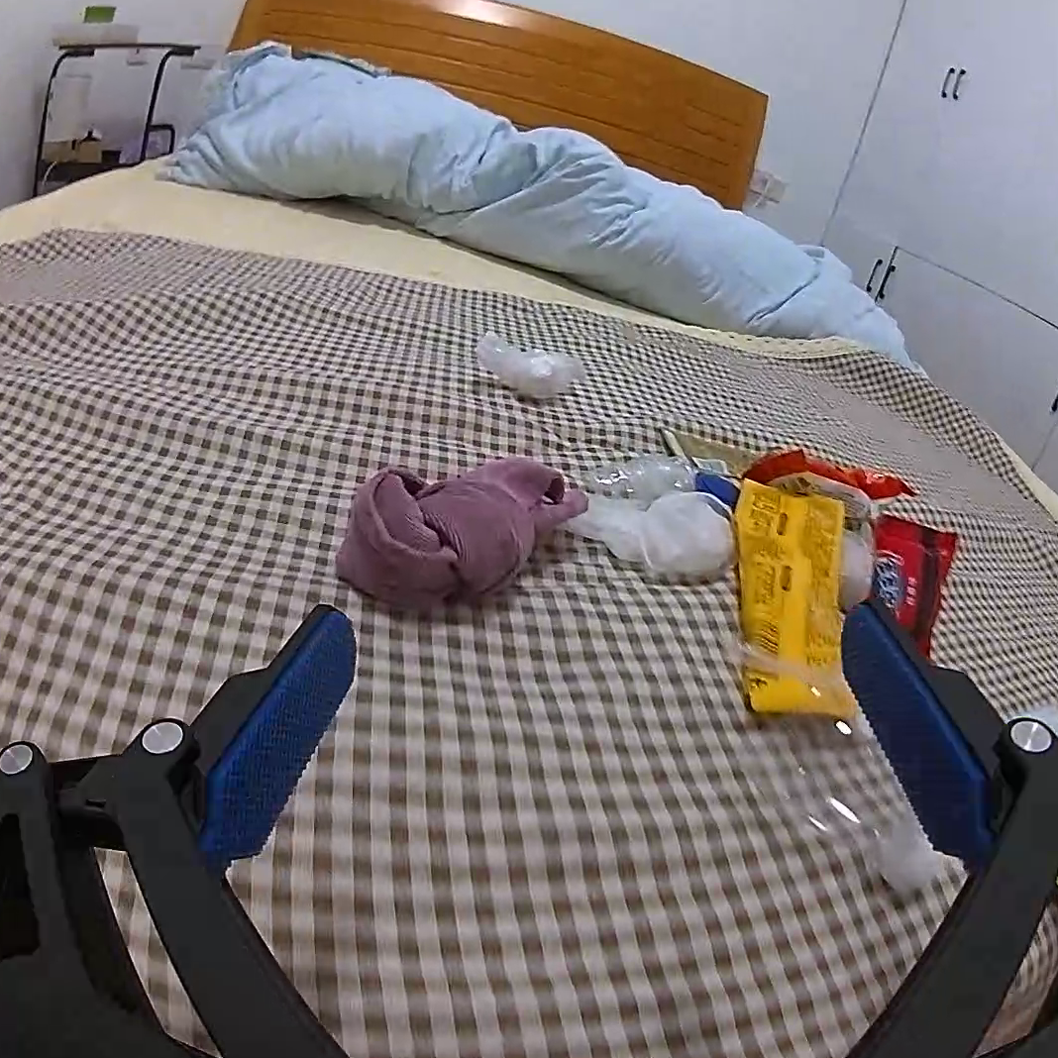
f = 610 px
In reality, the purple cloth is 0.061 meters wide.
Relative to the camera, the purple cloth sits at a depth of 0.256 meters.
